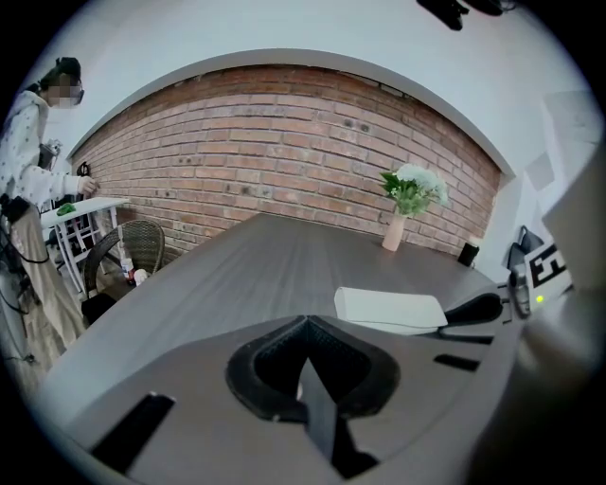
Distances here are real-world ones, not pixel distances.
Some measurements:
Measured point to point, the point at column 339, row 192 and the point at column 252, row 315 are 0.558 m apart.
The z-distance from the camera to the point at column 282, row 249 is 0.320 m.
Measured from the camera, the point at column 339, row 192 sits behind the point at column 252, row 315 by 0.427 m.
